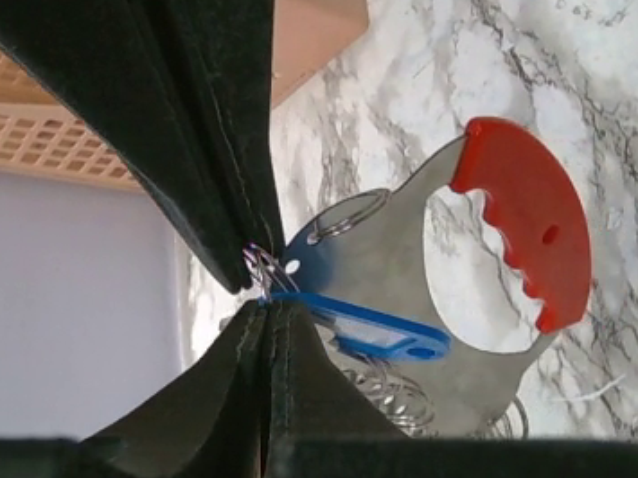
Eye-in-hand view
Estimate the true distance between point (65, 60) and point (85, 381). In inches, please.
About 22 in.
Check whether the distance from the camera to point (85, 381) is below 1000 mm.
Yep.
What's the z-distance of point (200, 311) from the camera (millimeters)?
About 650 mm.
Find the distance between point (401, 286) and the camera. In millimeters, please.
About 169 mm.
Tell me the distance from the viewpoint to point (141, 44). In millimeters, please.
About 118 mm.
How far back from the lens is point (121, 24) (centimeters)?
About 11 cm.
